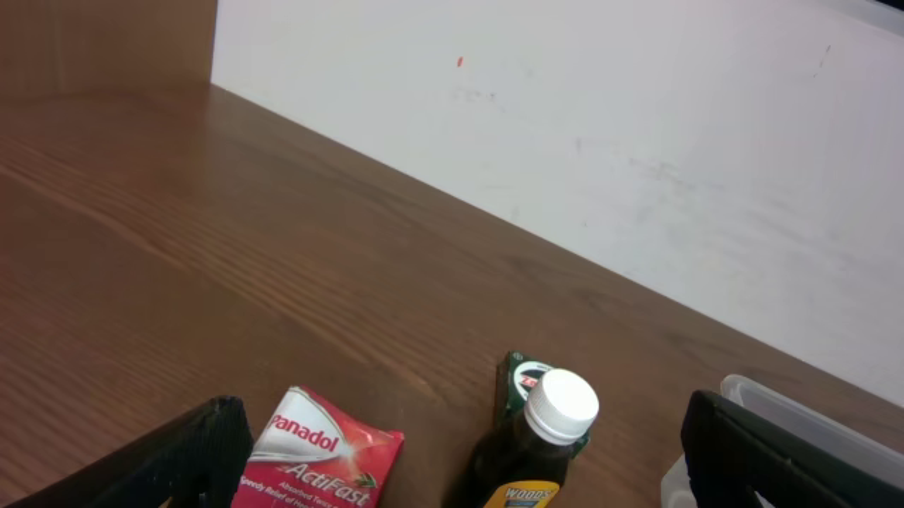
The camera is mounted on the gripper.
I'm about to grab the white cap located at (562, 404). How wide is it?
Maybe 2.9 cm.
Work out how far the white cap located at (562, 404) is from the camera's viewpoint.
Estimated at 20.4 cm.
